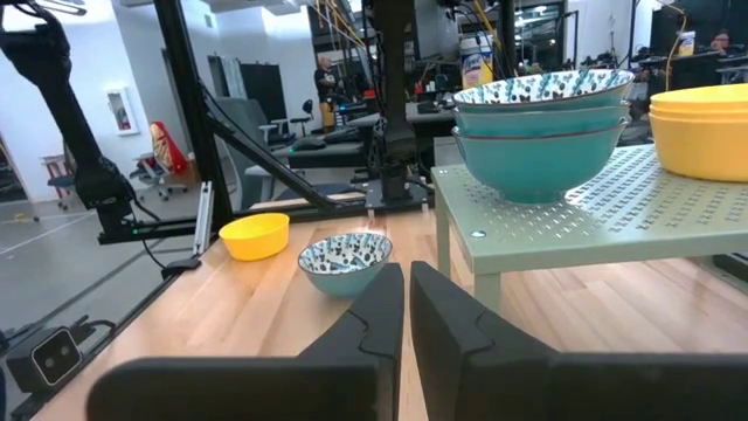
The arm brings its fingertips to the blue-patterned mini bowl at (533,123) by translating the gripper 87 millimetres to the right, 26 millimetres up and 137 millimetres forward.
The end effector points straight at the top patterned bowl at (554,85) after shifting 136 millimetres to the right and 45 millimetres up.
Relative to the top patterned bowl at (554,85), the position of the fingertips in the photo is lower.
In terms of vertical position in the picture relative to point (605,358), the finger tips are further up.
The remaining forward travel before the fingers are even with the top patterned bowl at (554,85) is 222 millimetres.
